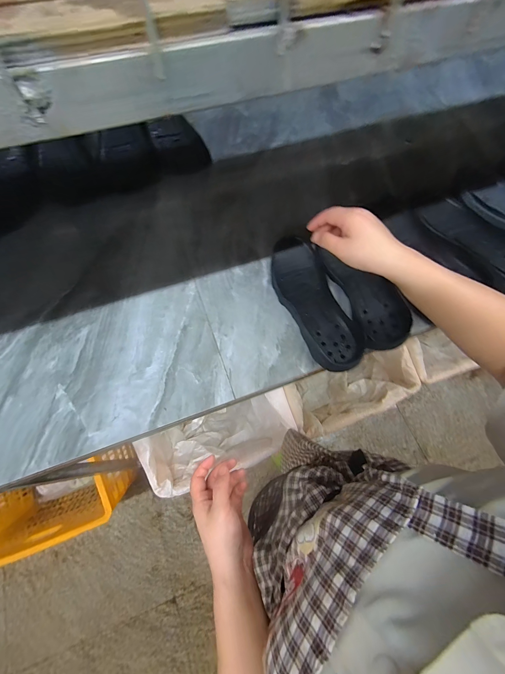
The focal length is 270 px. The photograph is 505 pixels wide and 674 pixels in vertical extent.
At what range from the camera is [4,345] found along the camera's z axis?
476 mm

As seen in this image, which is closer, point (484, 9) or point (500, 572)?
point (500, 572)

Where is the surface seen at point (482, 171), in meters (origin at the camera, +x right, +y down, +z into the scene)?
(0.514, -0.370, 0.612)

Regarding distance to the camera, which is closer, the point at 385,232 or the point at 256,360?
the point at 385,232

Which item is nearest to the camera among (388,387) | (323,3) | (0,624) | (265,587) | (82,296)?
(323,3)

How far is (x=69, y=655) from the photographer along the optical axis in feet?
3.387

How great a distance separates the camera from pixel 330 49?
6.38 inches

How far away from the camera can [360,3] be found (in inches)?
5.99

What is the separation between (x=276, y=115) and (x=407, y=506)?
0.876m

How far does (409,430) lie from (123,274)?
143.1 centimetres

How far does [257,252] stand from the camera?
56.2 cm

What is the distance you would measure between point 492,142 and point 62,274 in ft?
3.415

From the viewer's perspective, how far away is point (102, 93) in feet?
0.473

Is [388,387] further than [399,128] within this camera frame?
Yes

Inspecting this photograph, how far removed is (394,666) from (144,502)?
1.308m

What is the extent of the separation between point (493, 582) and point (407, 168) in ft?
2.481

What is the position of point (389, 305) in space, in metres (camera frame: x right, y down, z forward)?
(0.245, -0.057, 0.490)

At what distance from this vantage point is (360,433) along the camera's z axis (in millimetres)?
1342

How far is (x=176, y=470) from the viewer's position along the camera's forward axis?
2.957ft

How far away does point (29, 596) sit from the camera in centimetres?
110.7

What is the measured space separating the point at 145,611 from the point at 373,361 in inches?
53.07

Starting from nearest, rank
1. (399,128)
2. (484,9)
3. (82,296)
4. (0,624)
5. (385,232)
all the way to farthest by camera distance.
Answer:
(484,9)
(385,232)
(82,296)
(399,128)
(0,624)

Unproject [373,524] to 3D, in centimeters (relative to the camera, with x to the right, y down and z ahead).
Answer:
(9.4, 14.4, 21.2)
